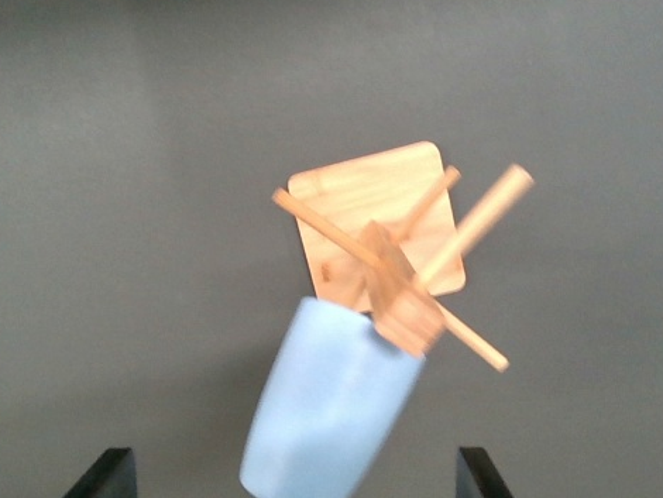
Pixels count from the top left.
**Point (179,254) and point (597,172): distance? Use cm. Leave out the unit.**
45.1

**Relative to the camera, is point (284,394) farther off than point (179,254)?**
No

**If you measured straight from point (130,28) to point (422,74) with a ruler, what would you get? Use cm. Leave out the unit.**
30.1

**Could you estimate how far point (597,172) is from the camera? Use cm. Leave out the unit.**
57.4

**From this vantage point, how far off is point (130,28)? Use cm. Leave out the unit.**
56.1

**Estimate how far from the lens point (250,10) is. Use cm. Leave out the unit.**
55.6

